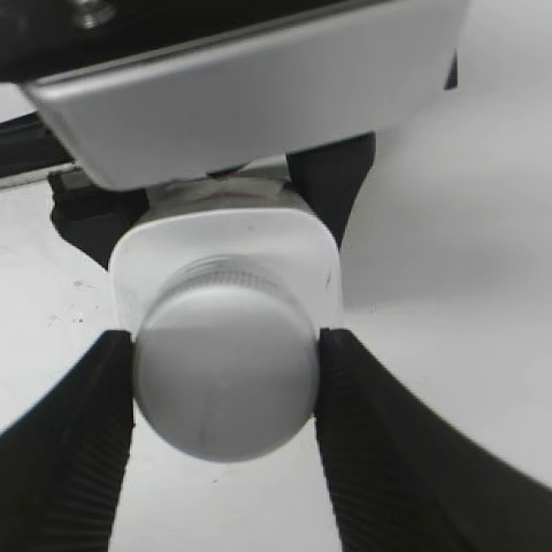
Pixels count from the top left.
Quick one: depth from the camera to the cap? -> 10.8 cm
